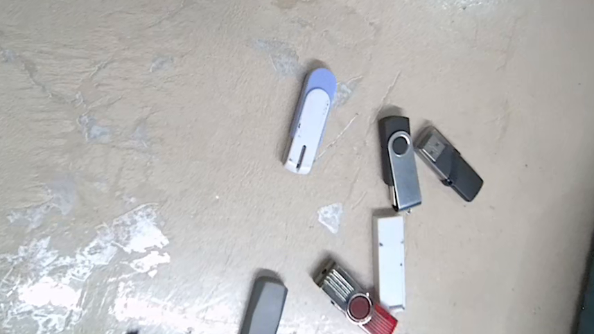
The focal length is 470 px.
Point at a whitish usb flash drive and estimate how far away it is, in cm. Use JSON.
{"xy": [320, 86], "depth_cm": 27.5}
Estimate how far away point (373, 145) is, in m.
0.29
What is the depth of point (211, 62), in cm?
26.6
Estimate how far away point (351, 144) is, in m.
0.29
